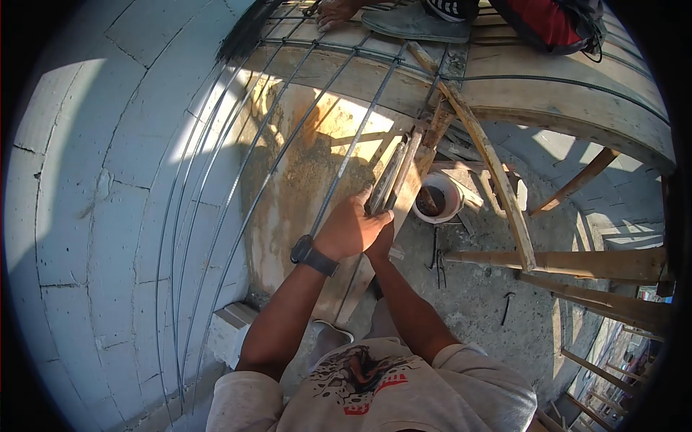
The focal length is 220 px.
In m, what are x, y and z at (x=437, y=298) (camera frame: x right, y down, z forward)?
(0.592, 0.511, 1.294)

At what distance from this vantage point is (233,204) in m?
0.93

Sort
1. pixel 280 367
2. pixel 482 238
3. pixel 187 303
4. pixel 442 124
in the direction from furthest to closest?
pixel 482 238, pixel 187 303, pixel 442 124, pixel 280 367

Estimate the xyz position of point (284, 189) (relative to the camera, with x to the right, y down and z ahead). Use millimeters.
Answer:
(-252, -125, 875)

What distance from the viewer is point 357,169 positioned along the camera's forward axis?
71.7 centimetres

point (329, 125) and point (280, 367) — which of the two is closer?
point (280, 367)

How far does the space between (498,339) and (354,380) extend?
1.62 m

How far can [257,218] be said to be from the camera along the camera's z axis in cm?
103.3

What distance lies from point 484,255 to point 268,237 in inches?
40.18

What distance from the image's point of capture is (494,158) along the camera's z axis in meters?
0.35

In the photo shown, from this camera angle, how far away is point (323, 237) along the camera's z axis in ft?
0.97

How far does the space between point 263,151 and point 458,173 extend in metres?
1.23

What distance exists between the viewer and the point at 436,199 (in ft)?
4.27

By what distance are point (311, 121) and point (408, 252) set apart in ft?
3.20

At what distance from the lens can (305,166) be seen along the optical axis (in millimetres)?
779

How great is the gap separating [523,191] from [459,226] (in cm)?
52.9

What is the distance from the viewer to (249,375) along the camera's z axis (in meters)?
0.23

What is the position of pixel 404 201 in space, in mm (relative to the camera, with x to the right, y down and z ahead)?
(195, -62, 726)

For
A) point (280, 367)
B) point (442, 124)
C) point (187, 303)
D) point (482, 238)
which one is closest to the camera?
point (280, 367)

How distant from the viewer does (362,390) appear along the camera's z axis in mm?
272

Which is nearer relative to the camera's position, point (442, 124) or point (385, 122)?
point (442, 124)

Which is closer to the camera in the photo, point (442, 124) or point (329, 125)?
point (442, 124)

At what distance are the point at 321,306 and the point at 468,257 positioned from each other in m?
0.89
